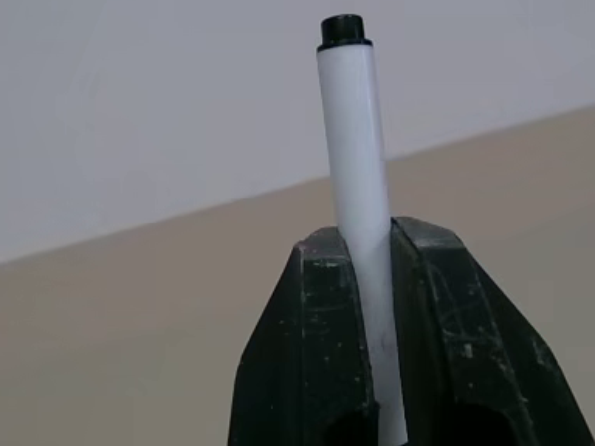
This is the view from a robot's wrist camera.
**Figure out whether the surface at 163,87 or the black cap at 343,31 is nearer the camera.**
I'd say the black cap at 343,31.

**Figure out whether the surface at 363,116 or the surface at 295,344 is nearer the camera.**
I'd say the surface at 295,344.

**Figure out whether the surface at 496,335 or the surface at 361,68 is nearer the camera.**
I'd say the surface at 496,335.

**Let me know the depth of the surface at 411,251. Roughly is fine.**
Depth: 81 millimeters.

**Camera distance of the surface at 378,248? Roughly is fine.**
Roughly 93 millimeters from the viewpoint.

